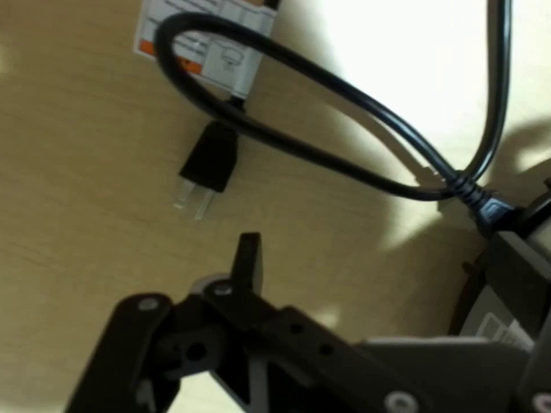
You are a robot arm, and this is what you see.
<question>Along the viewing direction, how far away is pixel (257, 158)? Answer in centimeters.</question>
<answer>24.0 centimeters</answer>
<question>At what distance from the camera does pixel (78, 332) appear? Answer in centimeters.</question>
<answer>26.8 centimeters</answer>
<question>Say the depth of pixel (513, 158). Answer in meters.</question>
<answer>0.243 meters</answer>
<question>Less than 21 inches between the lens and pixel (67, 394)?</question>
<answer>Yes</answer>
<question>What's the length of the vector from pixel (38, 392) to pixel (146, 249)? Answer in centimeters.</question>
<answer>12.4 centimeters</answer>
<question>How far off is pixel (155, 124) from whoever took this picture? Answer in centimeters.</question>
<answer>23.3 centimeters</answer>
